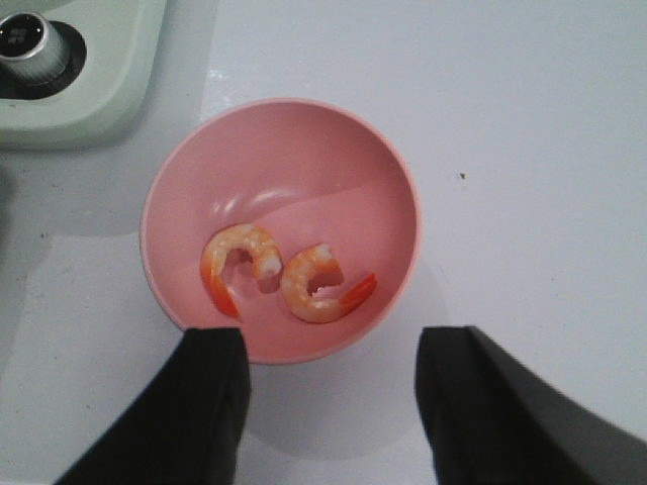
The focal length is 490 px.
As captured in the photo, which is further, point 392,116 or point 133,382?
point 392,116

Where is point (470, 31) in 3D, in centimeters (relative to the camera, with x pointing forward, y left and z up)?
(33.4, -9.6, 13.4)

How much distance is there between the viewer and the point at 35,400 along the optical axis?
0.881 feet

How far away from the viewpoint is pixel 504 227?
28.7cm

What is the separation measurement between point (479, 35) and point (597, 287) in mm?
178

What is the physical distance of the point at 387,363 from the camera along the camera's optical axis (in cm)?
26.6

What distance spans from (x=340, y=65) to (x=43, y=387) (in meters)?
0.26

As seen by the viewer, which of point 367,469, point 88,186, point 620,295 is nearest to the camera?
point 367,469

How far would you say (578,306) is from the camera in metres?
0.27

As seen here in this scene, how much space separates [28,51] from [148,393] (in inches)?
9.44

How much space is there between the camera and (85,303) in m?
0.28

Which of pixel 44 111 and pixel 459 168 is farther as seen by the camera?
pixel 459 168

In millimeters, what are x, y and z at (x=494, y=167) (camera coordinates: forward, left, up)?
(300, -101, 39)

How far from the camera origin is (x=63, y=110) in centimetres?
26.4

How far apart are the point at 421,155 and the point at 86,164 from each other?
0.689ft

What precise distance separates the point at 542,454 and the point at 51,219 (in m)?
0.31

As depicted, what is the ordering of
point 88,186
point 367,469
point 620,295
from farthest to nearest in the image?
point 88,186, point 620,295, point 367,469

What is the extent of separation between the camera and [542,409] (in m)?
0.07

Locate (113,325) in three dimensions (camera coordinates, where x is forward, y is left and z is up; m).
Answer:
(0.280, 0.120, -0.053)

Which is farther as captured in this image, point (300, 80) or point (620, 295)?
point (300, 80)

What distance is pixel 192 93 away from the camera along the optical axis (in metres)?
0.33

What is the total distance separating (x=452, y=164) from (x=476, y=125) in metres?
0.03

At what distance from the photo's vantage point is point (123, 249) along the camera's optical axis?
0.29 m
